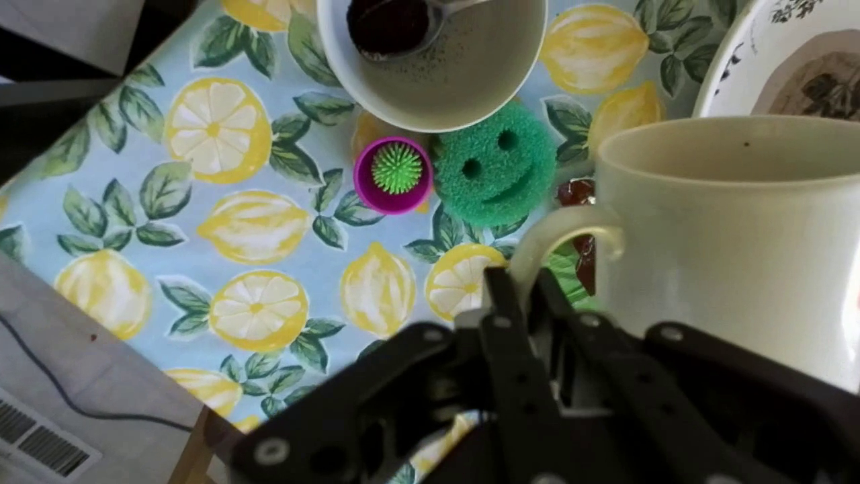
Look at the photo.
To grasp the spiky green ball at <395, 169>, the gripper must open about 3.8 centimeters.
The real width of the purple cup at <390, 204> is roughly 5.9 centimeters.
